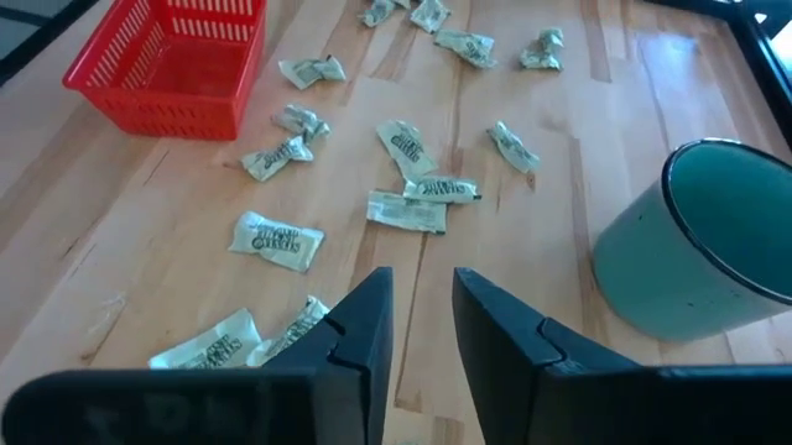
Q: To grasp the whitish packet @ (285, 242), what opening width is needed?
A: ~29 mm.
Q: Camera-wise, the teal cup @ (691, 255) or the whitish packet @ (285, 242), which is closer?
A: The teal cup.
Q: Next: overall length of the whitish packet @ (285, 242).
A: ~60 mm.
